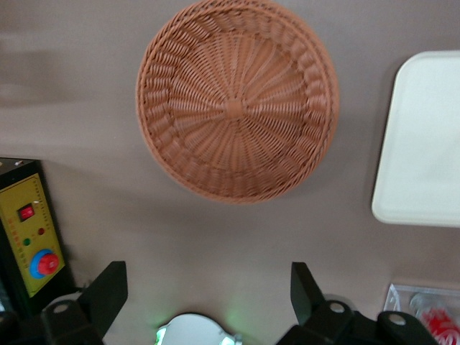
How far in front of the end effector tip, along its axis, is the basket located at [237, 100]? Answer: Around 294 millimetres forward.
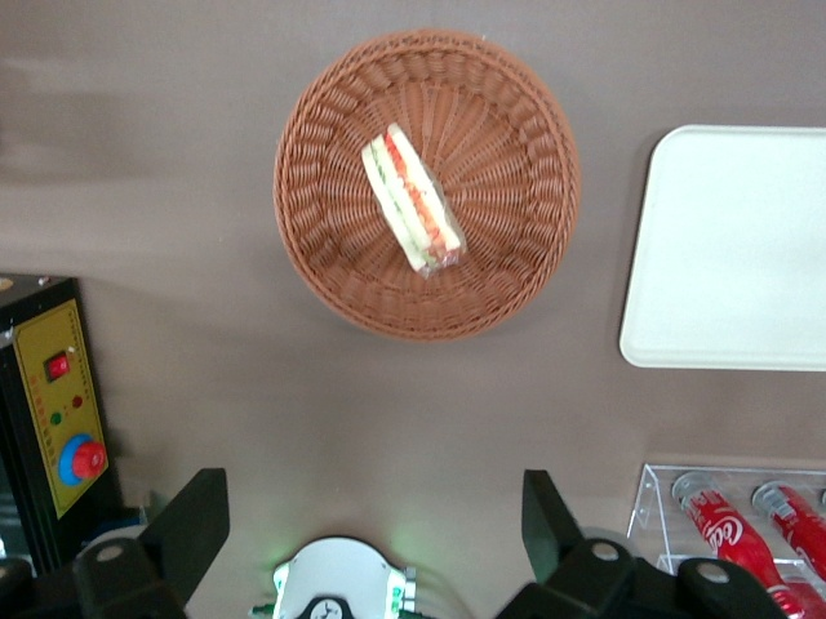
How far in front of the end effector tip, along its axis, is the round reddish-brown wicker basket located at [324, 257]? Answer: Around 378 millimetres forward.
